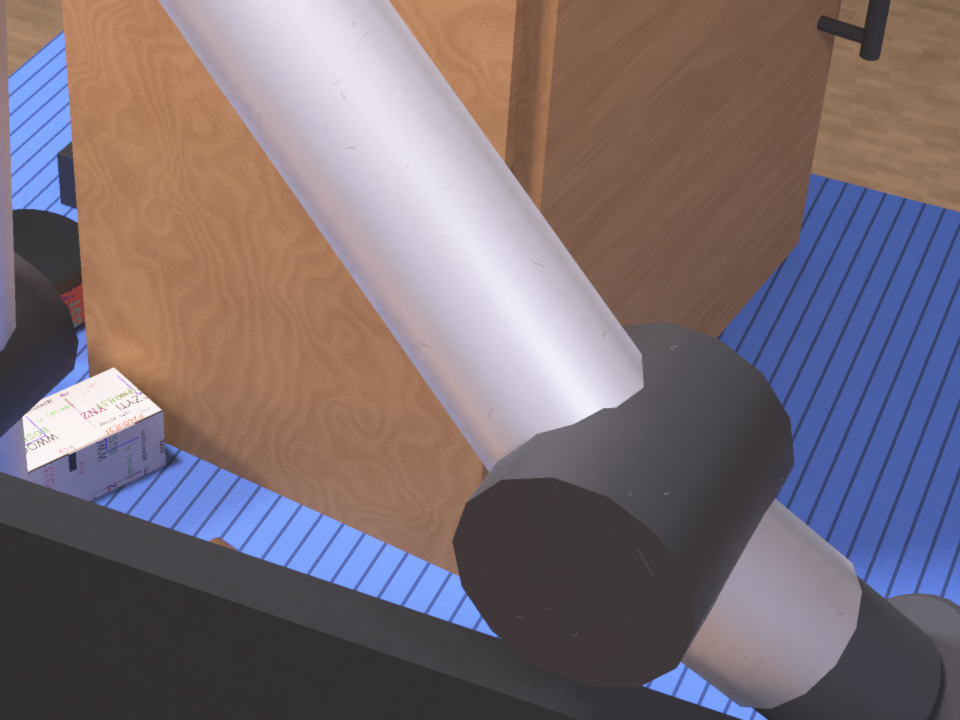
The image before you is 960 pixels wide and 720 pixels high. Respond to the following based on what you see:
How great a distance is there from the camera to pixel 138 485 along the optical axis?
107.0 cm

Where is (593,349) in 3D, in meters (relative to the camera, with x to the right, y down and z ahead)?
(0.030, -0.003, 0.567)

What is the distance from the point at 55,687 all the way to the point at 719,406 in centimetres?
25.7

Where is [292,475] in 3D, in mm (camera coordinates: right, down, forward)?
(-92, 56, 1057)

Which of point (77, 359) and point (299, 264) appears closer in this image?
point (299, 264)

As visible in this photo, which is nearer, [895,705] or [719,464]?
[719,464]

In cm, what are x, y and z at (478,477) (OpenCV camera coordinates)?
(-0.1, 5.4, 98.9)

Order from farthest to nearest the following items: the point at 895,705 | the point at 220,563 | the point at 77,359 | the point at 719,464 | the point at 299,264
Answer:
1. the point at 77,359
2. the point at 299,264
3. the point at 220,563
4. the point at 895,705
5. the point at 719,464

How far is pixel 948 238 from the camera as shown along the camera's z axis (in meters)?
1.280

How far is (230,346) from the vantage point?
103.1 cm

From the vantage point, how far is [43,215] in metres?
1.187

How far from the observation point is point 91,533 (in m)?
0.662

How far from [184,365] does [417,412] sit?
5.38 inches

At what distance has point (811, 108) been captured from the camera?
46.73 inches

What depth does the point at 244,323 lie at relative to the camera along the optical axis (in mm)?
1017

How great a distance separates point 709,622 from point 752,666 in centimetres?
2.3

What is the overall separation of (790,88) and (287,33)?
60.8 cm

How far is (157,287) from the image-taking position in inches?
40.80

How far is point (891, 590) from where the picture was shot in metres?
1.041

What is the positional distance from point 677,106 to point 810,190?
13.20 inches

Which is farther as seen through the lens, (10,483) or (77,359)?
(77,359)

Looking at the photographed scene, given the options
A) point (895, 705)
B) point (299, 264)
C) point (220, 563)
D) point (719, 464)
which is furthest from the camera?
point (299, 264)

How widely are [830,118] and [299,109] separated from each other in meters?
2.437
